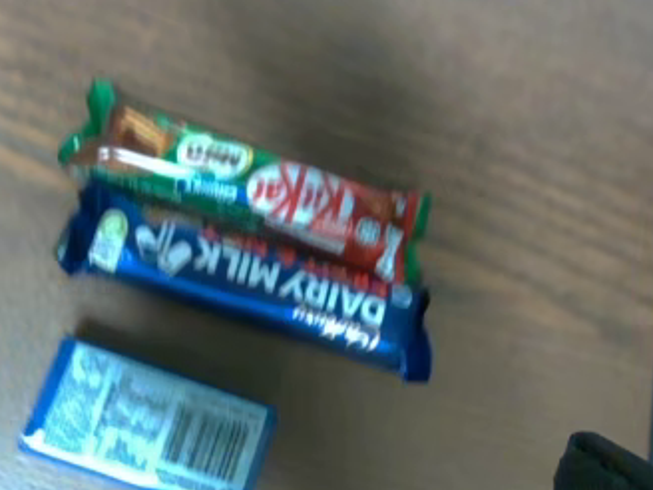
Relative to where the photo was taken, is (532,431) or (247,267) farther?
(532,431)

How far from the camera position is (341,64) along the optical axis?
28.3 centimetres

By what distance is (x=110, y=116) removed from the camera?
0.23 m

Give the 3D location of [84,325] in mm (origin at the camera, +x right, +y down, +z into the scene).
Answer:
(-89, 30, 228)

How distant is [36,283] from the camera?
22.7cm

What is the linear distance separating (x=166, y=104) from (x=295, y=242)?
0.254 ft

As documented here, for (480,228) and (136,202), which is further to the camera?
(480,228)

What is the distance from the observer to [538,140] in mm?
303

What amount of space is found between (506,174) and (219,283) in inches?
5.54

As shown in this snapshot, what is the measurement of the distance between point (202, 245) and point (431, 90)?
13.0cm

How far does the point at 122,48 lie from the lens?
0.840ft

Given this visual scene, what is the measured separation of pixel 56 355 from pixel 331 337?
97mm

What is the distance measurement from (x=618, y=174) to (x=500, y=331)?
9.8 centimetres

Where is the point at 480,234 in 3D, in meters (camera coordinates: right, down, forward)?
(0.064, -0.005, 0.284)

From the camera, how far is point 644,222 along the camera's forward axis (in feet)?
1.01

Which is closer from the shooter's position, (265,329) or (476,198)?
(265,329)

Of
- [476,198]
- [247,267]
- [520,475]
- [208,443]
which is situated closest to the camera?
[208,443]

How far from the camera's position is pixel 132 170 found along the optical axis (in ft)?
0.75

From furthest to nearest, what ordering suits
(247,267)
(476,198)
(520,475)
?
(476,198) → (520,475) → (247,267)

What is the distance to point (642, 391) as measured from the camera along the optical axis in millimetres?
289

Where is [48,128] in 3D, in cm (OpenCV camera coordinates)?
(-10.8, -4.5, 24.0)

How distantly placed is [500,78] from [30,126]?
0.677 feet

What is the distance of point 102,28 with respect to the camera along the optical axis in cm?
25.5
